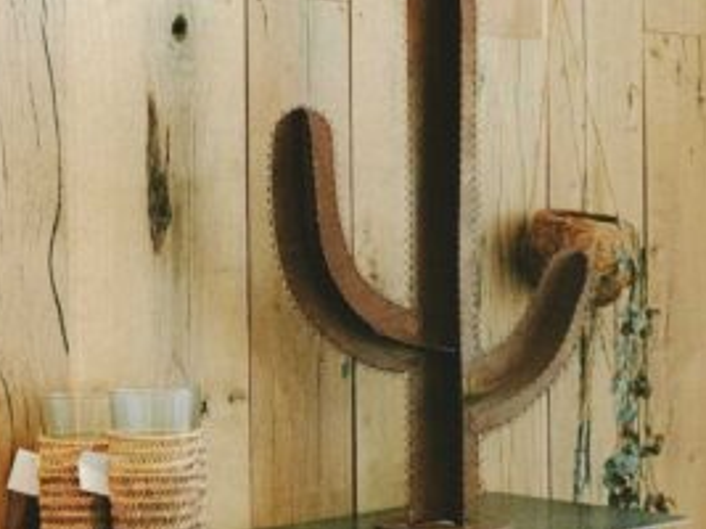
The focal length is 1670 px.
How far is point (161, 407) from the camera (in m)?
1.393
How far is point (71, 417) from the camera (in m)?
1.418
